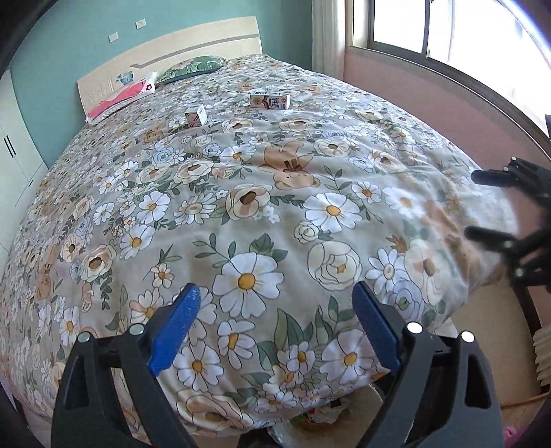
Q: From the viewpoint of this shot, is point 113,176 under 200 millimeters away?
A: No
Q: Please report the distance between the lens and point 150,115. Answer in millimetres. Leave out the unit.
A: 754
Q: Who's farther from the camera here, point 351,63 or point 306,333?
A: point 351,63
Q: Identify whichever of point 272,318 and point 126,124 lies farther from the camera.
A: point 126,124
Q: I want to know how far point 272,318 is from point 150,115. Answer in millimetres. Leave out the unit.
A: 1022
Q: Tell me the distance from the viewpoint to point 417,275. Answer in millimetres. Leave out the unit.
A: 221
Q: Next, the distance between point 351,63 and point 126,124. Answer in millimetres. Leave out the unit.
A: 1748
